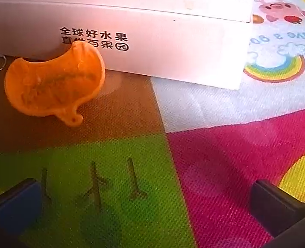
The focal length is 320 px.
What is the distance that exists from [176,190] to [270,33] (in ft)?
0.568

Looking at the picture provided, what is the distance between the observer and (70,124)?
7.34 inches

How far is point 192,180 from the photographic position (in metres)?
0.162

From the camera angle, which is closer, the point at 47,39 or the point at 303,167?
the point at 303,167

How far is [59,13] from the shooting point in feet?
0.638

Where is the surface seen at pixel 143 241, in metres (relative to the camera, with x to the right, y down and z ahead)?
(-0.004, 0.053, 0.138)

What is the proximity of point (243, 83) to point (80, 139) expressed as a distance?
0.115m

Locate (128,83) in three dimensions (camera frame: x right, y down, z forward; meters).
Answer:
(-0.016, -0.027, 0.213)

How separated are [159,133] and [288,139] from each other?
78 millimetres

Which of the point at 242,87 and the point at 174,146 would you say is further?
the point at 242,87

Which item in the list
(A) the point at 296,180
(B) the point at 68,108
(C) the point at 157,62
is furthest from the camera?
(C) the point at 157,62

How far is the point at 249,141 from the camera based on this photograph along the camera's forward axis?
17.9 centimetres

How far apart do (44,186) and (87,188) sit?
0.91 inches

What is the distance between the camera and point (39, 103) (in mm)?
179

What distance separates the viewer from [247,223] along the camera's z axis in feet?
0.474

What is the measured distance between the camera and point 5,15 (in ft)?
0.673

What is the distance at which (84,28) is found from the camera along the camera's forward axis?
199 mm

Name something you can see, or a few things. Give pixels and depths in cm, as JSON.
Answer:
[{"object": "pumpkin toy", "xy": [55, 85], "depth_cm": 18.5}, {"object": "box", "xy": [115, 23], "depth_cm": 19.1}]
